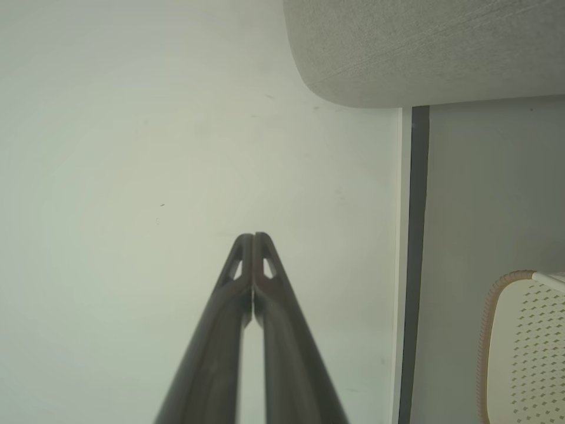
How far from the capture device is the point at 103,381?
2.074ft

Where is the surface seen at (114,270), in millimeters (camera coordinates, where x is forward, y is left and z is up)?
(586, 363, -124)

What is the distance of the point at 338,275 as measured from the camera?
0.704 metres

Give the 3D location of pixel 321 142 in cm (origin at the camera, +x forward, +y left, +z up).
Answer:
(62.8, -8.1, 14.6)

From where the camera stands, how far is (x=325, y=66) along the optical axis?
13.03 inches

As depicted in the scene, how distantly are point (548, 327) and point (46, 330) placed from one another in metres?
0.943

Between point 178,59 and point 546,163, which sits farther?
point 178,59

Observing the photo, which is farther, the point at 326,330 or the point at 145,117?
the point at 326,330

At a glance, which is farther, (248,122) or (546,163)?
(248,122)

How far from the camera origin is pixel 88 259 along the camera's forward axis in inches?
22.48

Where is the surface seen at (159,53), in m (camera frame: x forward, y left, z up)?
(0.524, 0.224, 0.288)

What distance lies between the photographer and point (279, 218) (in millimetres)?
641

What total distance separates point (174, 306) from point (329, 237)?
39.5 centimetres

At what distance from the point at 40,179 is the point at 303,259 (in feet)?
1.870

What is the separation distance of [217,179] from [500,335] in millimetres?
545

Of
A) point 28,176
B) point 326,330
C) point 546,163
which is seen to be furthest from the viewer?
point 326,330

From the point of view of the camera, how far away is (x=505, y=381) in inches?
16.60

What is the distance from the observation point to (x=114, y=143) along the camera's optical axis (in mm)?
538

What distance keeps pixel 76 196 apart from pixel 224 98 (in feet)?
1.151

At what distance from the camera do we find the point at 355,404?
80.4 centimetres

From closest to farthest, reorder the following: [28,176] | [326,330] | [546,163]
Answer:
[546,163]
[28,176]
[326,330]

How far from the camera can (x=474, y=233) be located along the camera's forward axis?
559 millimetres

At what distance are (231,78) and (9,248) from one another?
57.1 centimetres
